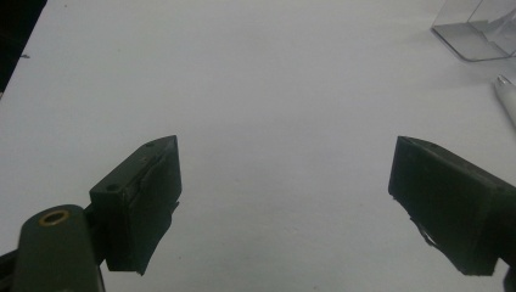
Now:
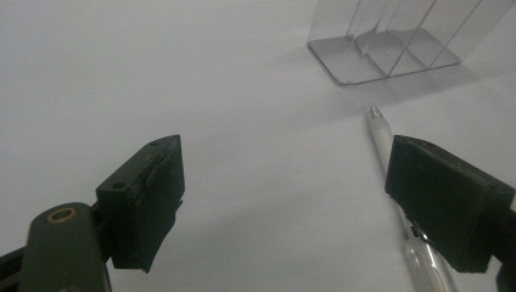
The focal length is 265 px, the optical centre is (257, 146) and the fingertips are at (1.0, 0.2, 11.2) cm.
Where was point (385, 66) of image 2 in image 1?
[507, 48]
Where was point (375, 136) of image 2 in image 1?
[503, 99]
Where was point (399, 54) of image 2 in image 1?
out of view
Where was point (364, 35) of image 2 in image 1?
[497, 21]
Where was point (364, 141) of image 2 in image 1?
[493, 104]
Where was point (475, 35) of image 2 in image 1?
out of view
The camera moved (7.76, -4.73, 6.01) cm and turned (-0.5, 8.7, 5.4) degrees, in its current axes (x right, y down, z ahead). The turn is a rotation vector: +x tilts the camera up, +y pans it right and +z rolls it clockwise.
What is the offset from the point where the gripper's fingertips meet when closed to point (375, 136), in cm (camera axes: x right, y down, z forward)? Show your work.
Same point in image 1: (503, 99)
Lens distortion: small
Without the rotation = (503, 99) rotated by (0.5, -8.7, -5.4) degrees = (433, 83)
Disparity in x = 433 - 375 = 58 px
Pixels from centre = 433 - 257 = 176 px
Depth = (focal length × move right - pixels from centre × move ahead) / disparity = (265 × 7.76 - 176 × 6.01) / 58 = (2056.4 - 1057.76) / 58 = 998.64 / 58 = 17.2 cm
Right of the camera = (x - centre x) × depth / focal length = (375 - 257) × 17.2 / 265 = 7.7 cm
Down from the camera = (y - centre y) × depth / focal length = (136 - 146) × 17.2 / 265 = -0.6 cm
Offset = (right, down, depth) - fingertips = (7.7, -0.6, 17.2) - (1.0, 0.2, 11.2) = (6.7, -0.8, 6.0) cm
Between the fingers? no
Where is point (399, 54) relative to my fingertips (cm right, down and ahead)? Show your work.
Same point in image 1: out of view, so can't triangulate
Depth by eye ≈ 18.6 cm
Right of the camera = (x - centre x) × depth / focal length = (399 - 257) × 18.6 / 265 = 10.0 cm
Down from the camera = (y - centre y) × depth / focal length = (54 - 146) × 18.6 / 265 = -6.5 cm
Offset = (right, down, depth) - fingertips = (10.0, -6.5, 18.6) - (1.0, 0.2, 11.2) = (9.0, -6.7, 7.4) cm
Between the fingers? no
